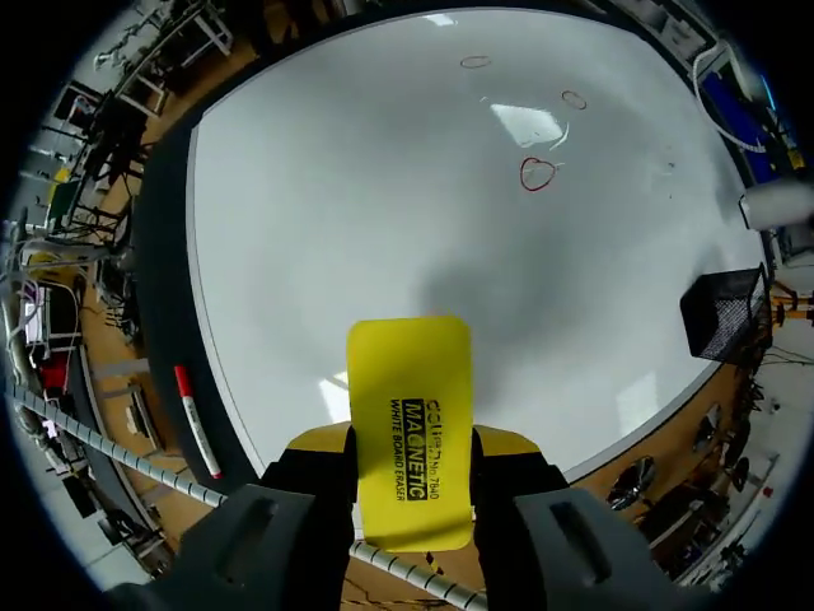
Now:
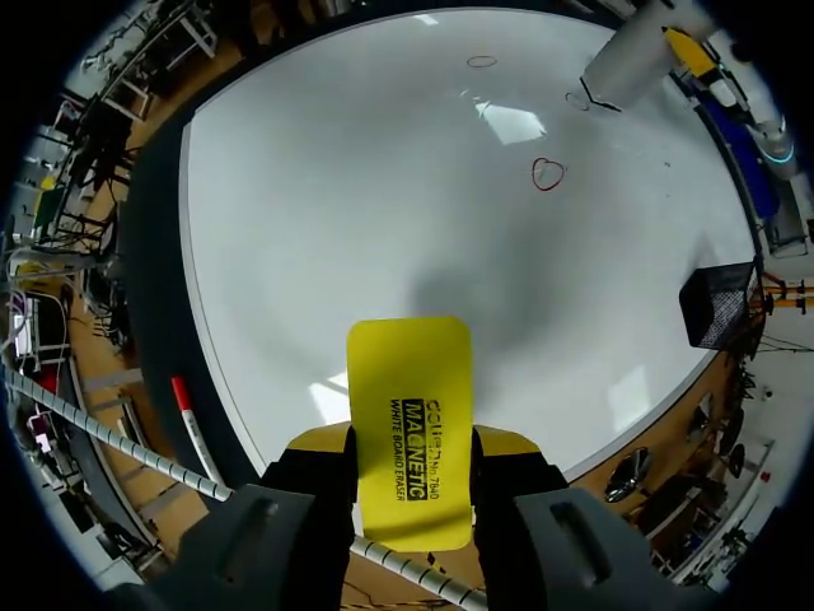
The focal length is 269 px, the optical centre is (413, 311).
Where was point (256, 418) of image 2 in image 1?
[254, 411]
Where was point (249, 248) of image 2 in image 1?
[251, 244]
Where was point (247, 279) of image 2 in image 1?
[248, 274]
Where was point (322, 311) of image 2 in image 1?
[319, 306]
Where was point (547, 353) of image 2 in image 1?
[550, 355]
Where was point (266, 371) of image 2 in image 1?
[264, 365]
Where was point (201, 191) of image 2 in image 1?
[207, 188]
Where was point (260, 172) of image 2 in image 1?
[263, 169]
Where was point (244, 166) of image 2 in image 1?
[248, 162]
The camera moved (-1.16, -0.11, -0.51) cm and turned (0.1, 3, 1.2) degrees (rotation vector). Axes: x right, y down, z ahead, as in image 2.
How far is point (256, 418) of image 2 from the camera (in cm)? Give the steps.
Match in image 1: (254, 411)
Lens distortion: too large to triangulate
Depth ~ 19.7 cm
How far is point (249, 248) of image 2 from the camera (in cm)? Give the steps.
Match in image 1: (251, 244)
Lens distortion: too large to triangulate
Depth ~ 19.6 cm
